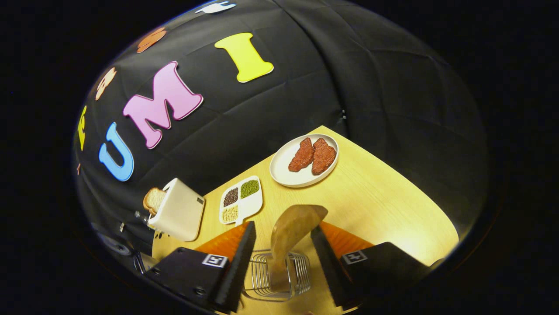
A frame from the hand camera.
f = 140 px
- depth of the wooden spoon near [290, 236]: 95mm.
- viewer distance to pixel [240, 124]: 555mm.
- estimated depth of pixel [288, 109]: 598mm.
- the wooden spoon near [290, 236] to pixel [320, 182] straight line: 233mm.
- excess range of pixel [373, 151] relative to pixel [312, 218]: 600mm.
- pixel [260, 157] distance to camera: 659mm.
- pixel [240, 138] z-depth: 582mm.
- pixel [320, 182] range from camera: 312mm.
